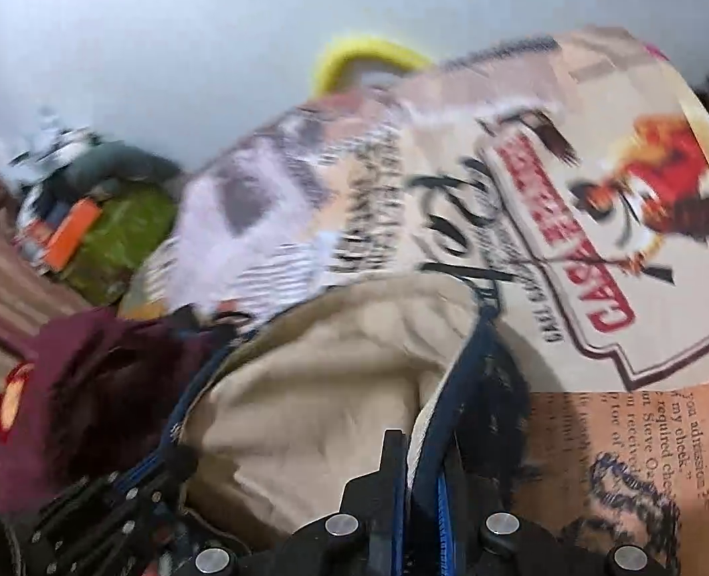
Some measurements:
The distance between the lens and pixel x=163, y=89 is 1.31 metres.
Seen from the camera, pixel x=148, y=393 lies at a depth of 0.30 metres.
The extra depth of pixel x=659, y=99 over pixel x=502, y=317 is 0.06 metres.
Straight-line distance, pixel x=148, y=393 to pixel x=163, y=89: 1.42 metres.
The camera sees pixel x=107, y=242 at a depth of 1.36 metres.
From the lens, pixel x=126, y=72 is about 1.24 metres away.
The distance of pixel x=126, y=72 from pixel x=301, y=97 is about 0.71 metres.
